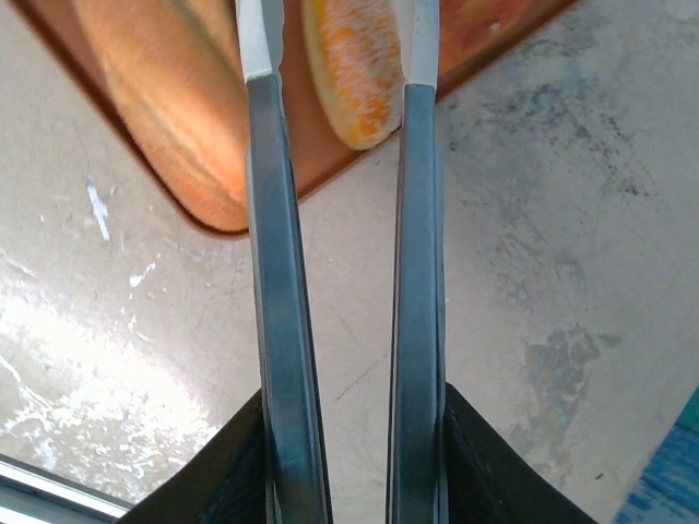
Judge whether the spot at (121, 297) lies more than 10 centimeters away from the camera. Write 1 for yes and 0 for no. 1
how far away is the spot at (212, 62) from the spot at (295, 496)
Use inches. I get 7.8 inches.
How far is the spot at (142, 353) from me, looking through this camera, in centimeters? Around 26.7 centimeters.
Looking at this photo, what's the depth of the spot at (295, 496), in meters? Close to 0.074 meters.
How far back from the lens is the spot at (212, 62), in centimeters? Close to 20.6 centimeters.
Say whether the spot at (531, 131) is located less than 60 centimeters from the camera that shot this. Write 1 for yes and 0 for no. 1
